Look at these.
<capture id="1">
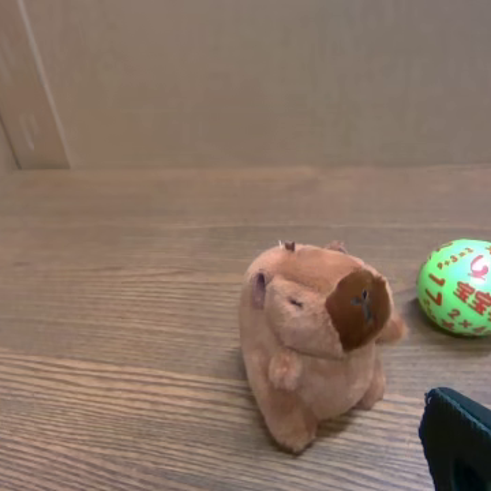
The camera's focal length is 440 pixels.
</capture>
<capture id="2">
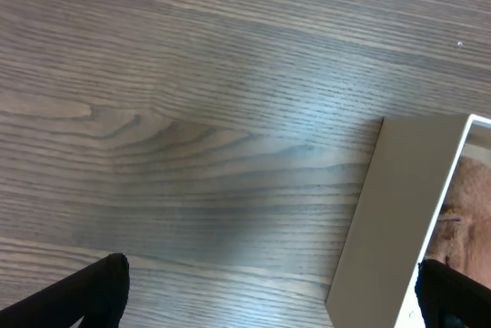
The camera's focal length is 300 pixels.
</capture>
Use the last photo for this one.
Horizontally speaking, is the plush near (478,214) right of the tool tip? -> Yep
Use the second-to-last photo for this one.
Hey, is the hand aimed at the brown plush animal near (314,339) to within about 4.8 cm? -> Nope
